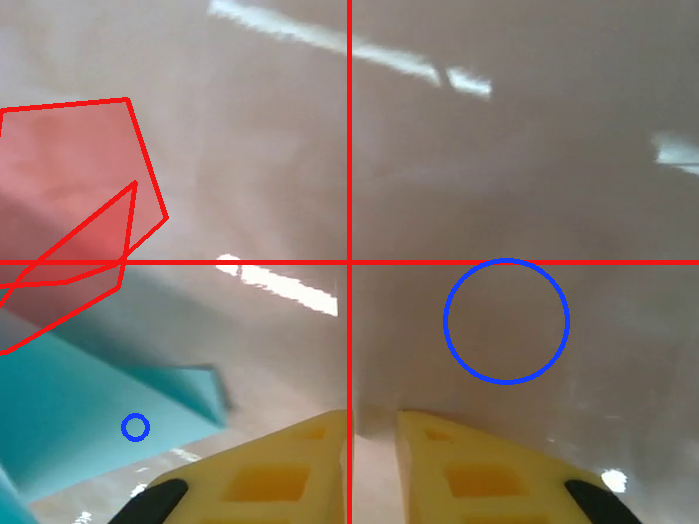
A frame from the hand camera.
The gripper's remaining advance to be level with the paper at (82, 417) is 2 cm.
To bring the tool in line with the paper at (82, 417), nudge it left.
